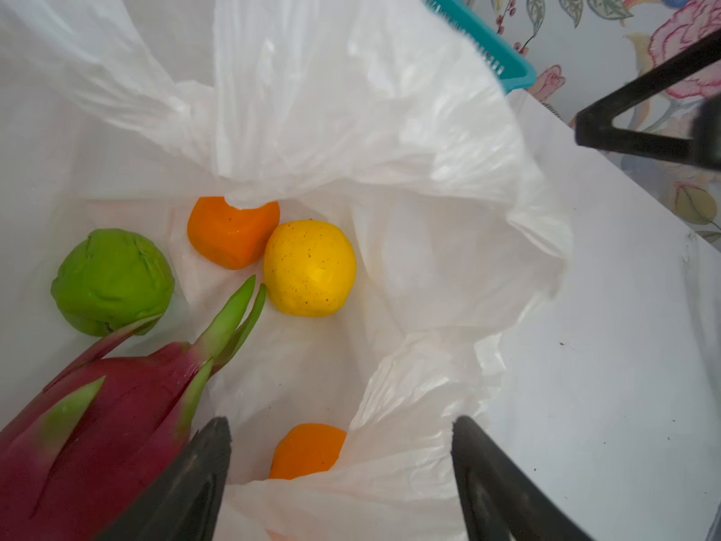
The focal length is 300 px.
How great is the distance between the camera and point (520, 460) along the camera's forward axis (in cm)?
25.9

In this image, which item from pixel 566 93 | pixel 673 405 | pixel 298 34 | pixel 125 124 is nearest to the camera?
pixel 298 34

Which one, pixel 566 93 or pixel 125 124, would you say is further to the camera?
pixel 566 93

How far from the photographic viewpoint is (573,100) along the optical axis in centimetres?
59.5

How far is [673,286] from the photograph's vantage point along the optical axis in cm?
41.0

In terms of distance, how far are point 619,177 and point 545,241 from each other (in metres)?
0.544

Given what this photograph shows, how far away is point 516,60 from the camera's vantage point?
37.4 cm

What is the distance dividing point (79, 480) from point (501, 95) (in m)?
0.209

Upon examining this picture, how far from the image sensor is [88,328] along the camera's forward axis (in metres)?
0.195

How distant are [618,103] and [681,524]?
322mm

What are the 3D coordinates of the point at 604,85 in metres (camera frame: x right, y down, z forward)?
(0.425, -0.304, 0.554)

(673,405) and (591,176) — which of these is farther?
(591,176)

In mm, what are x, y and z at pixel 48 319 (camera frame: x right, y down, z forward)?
(-238, 35, 216)

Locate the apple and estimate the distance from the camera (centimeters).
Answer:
(309, 269), 21.5 centimeters

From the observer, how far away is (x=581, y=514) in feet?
0.827

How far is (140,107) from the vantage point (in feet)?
0.269

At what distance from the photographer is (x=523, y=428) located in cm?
27.2

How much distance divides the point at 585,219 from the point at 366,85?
0.480 meters
